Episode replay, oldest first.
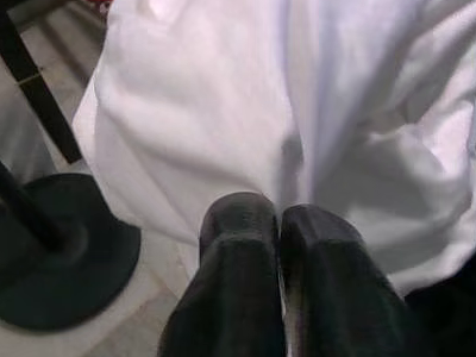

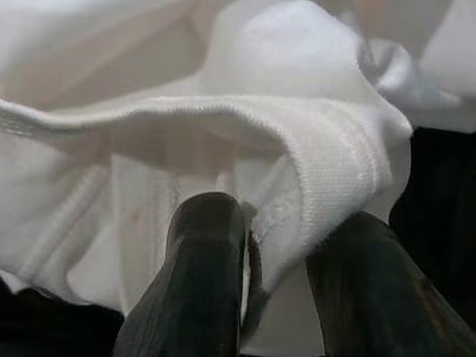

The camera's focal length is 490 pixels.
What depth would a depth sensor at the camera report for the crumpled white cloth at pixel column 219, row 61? about 11.5 centimetres
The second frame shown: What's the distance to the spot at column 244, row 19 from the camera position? about 10.8 centimetres
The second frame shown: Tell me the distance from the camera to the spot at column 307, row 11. about 10.4 centimetres
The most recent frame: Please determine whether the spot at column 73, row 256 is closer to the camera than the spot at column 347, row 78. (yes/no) no
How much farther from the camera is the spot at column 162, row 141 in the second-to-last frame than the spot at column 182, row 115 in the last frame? 4.2 centimetres
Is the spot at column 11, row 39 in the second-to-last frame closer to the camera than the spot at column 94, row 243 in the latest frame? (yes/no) no
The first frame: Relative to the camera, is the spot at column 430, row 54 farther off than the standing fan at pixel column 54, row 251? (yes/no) no
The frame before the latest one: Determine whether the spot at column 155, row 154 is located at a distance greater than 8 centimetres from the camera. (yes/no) yes
